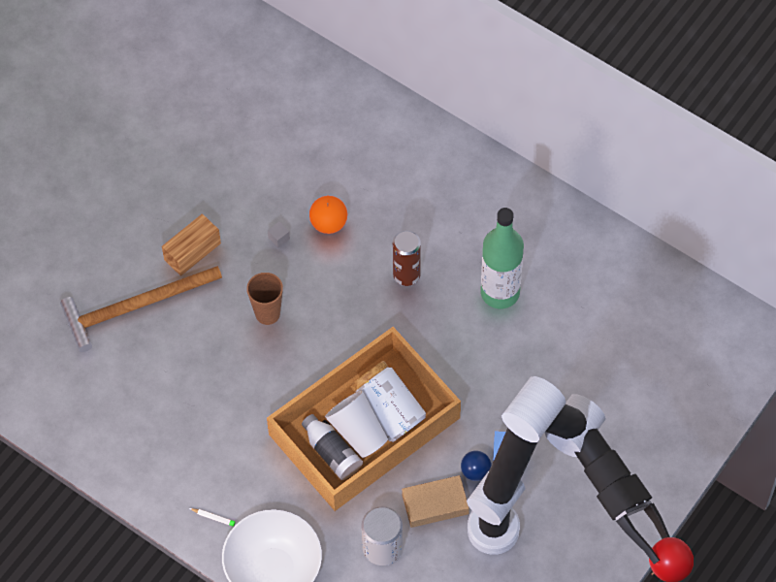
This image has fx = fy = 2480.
Operator: Along the viewing direction, how far away is the can seen at (382, 535)?
Robot: approximately 442 centimeters
Operator: What is the true 3D distance from pixel (324, 232) to the ball seen at (475, 465)?
Robot: approximately 58 centimeters
Operator: At what distance from the camera does pixel (412, 242) appear?
Robot: approximately 467 centimeters
Operator: distance camera the cup seen at (358, 424)
Robot: approximately 451 centimeters
